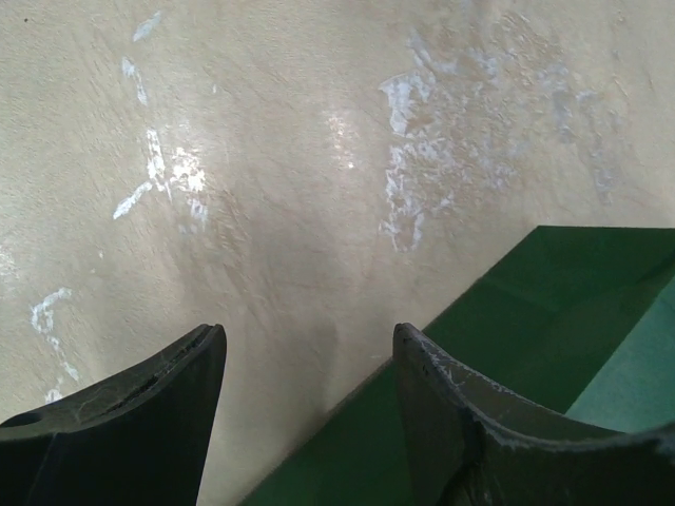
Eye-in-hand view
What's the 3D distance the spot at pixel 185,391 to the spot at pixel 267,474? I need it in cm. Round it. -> approx. 11 cm
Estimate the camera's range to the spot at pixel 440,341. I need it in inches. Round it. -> approx. 8 in
